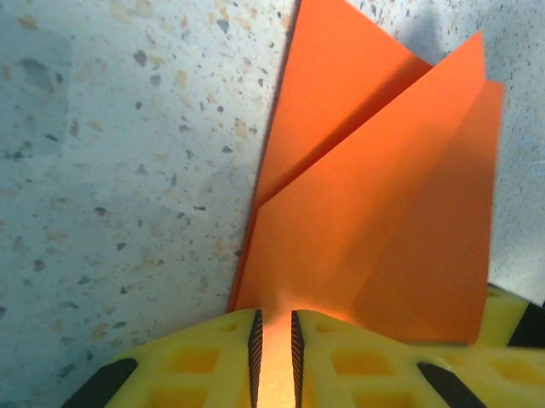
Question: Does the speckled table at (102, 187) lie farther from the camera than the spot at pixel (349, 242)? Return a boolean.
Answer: False

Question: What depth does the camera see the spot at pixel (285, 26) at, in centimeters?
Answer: 8.1 cm

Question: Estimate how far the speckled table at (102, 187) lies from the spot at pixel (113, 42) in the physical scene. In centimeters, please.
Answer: 2.6 cm

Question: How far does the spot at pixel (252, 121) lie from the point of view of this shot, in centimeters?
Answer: 8.1 cm

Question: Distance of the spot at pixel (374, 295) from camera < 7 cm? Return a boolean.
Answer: False

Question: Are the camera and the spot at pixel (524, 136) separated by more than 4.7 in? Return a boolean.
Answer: True

